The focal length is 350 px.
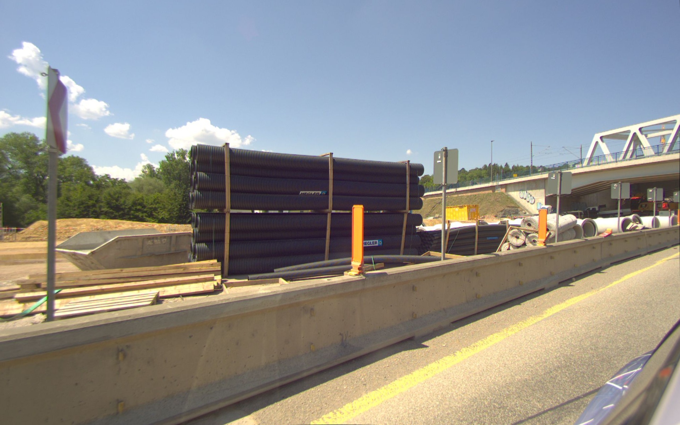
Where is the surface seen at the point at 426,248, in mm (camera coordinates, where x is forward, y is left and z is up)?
(10528, -2734, -1161)

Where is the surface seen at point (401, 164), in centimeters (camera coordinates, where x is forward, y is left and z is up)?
(954, -179, 114)

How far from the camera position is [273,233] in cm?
815

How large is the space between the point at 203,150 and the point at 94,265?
15.3 feet

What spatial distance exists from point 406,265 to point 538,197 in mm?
61081

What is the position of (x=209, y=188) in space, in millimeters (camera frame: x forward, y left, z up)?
(7170, 2568, 399)

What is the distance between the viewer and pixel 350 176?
9030 millimetres

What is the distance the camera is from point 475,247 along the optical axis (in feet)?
37.5

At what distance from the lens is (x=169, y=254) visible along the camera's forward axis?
10.4 metres

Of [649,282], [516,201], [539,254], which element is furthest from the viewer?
[516,201]

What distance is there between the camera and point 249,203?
24.7 feet

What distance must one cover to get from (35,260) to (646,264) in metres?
21.1

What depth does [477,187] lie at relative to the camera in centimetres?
7453

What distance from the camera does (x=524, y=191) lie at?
62.8 m

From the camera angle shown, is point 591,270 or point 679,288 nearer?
point 679,288

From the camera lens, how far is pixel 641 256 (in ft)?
36.1

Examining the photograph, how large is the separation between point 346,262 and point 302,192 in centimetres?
186

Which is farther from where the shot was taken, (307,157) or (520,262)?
(307,157)

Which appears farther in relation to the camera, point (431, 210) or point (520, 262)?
point (431, 210)

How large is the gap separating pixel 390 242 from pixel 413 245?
884mm

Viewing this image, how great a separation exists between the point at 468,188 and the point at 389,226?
2940 inches

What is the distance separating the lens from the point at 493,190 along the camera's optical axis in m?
70.2

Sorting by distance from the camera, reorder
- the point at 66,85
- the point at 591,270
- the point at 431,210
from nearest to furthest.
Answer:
the point at 66,85, the point at 591,270, the point at 431,210
